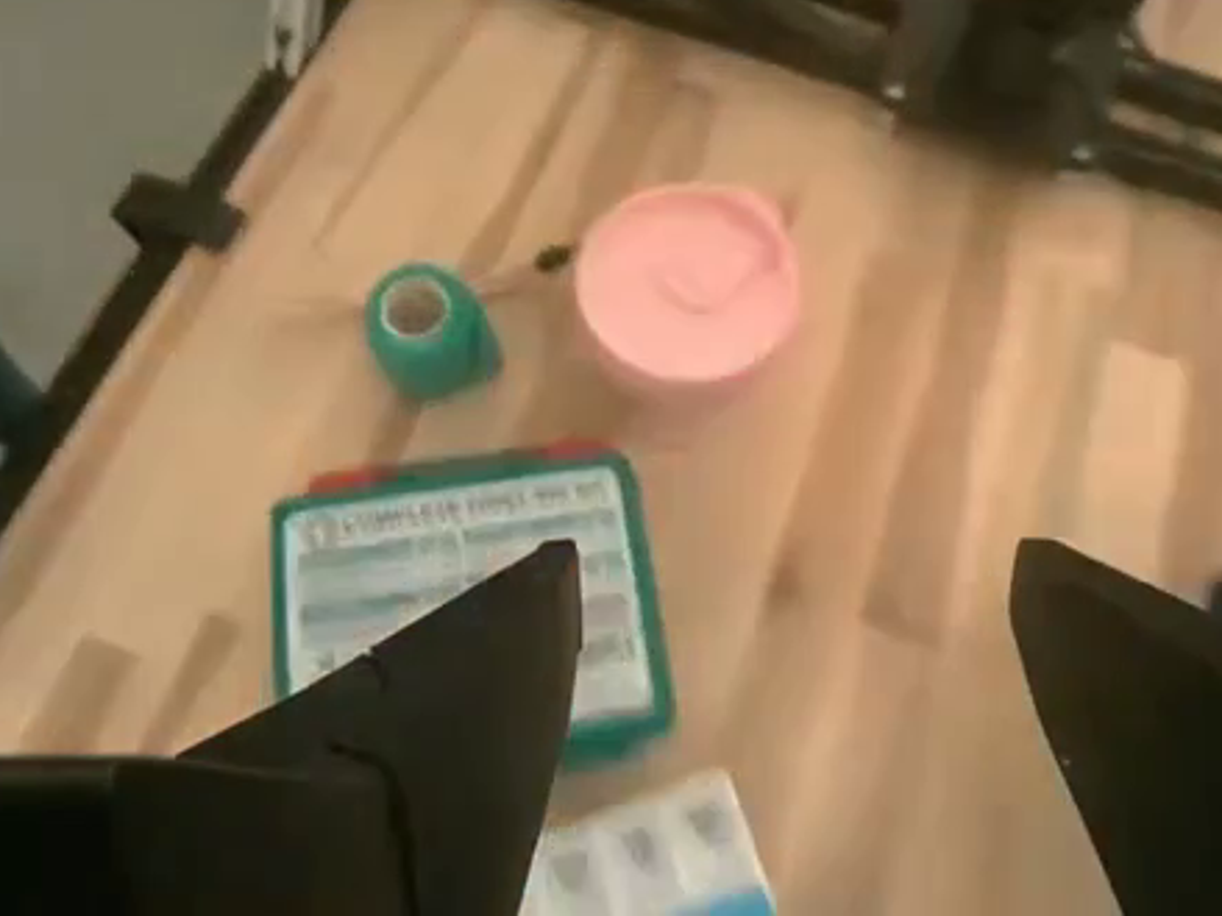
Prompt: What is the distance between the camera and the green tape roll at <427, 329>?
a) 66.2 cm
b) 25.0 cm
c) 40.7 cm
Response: c

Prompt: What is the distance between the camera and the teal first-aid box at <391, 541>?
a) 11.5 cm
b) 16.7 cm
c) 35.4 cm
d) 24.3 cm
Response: c

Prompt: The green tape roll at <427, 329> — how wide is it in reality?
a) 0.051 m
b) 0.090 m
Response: a

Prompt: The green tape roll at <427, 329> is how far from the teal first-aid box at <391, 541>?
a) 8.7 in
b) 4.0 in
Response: b

